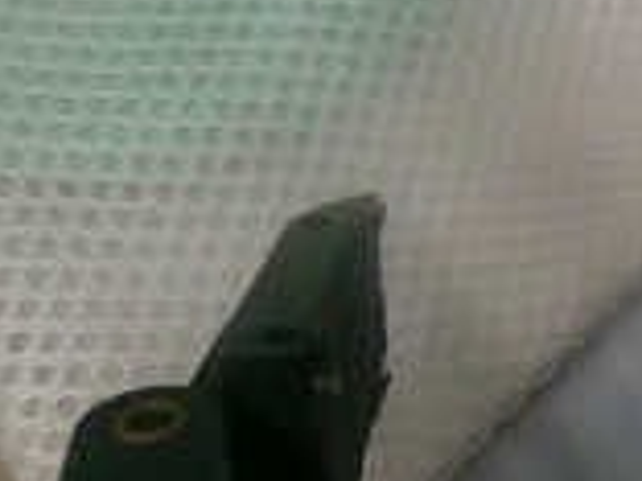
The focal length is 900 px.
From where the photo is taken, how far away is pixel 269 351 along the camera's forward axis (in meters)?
0.073

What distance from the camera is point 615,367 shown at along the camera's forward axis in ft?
0.398

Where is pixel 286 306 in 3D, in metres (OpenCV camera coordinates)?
(-0.003, 0.006, 0.079)

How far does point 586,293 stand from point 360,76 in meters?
0.047

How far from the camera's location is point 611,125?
0.132 m

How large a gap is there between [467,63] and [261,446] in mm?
81

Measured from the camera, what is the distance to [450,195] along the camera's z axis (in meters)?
0.130

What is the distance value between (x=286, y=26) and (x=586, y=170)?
0.167 feet

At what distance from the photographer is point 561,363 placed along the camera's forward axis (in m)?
0.120

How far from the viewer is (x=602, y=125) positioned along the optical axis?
0.132m

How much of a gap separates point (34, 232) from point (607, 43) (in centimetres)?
9.0

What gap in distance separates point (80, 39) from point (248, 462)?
0.088 meters

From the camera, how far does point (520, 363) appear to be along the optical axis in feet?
0.389

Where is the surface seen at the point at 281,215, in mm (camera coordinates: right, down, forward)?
(-5, -4, 131)

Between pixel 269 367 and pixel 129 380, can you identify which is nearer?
pixel 269 367

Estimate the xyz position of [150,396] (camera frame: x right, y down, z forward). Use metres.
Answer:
(-0.013, 0.013, 0.076)

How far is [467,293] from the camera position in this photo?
12.3cm

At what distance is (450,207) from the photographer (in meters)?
0.129

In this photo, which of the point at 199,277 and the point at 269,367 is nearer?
the point at 269,367
